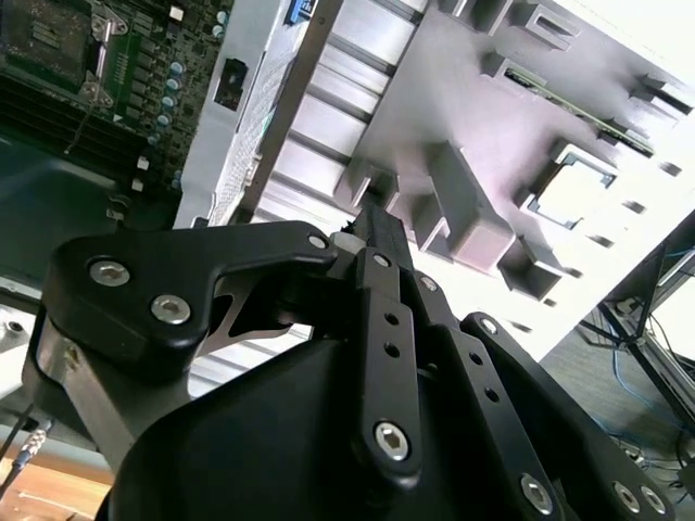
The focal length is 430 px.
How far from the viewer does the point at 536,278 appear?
1.289 ft

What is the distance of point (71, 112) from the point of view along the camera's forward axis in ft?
1.077

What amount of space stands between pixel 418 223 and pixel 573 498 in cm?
31.1

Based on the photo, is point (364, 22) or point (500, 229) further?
point (364, 22)

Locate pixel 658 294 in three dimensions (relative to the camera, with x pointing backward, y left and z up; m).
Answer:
(-1.286, -0.945, -0.110)

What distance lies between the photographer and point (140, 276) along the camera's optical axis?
0.076 metres

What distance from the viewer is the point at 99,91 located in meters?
0.320

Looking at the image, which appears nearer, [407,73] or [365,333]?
[365,333]

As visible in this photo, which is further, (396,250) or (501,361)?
(396,250)

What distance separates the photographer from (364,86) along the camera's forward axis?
1.096 ft

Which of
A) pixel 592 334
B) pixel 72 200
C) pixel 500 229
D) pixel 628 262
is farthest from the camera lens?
pixel 592 334

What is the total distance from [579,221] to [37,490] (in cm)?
105.6

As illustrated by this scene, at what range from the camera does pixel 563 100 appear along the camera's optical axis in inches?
12.11

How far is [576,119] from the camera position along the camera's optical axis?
0.335m

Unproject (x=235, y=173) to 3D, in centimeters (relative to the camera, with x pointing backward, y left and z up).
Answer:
(-24.4, 6.2, 4.8)

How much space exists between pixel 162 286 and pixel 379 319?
43 millimetres

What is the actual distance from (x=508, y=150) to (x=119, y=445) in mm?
351

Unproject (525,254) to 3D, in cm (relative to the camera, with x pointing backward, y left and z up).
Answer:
(-40.1, -16.7, 0.4)

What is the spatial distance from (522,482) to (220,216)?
236mm

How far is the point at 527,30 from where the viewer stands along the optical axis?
29.1 centimetres

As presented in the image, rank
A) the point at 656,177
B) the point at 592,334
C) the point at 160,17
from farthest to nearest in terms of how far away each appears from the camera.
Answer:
the point at 592,334 > the point at 656,177 > the point at 160,17

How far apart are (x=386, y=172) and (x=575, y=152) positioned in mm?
149

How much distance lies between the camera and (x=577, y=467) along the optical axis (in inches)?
3.29
